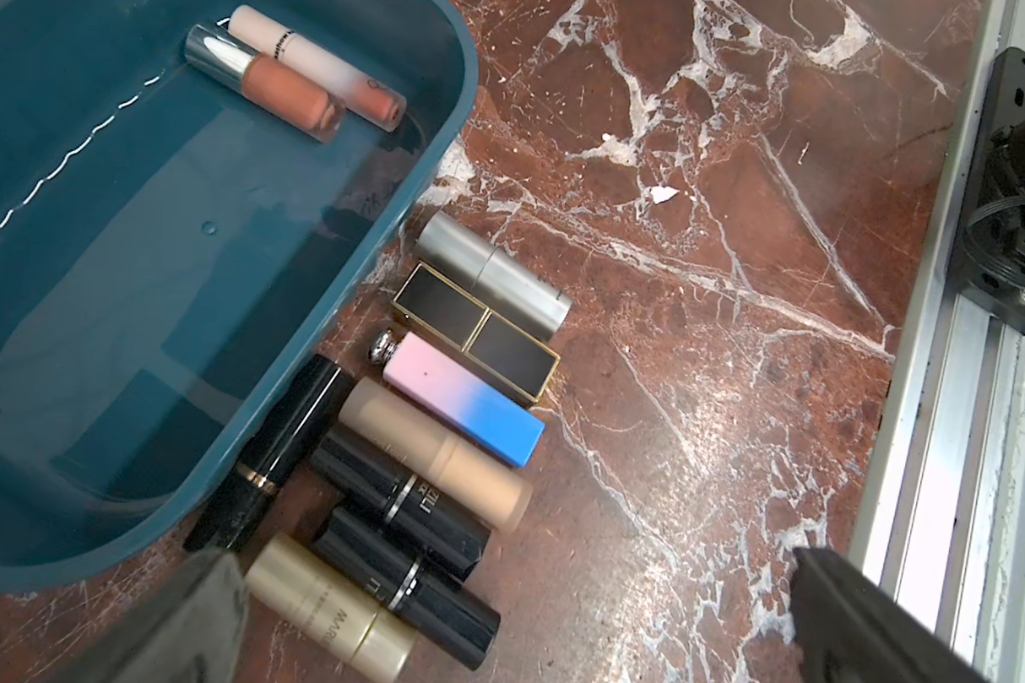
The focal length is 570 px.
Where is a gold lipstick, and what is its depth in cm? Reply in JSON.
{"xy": [331, 610], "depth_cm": 20.3}
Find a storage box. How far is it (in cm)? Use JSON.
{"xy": [54, 281], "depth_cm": 23.8}
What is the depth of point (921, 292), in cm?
32.5
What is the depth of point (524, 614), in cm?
23.1
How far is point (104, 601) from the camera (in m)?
0.207
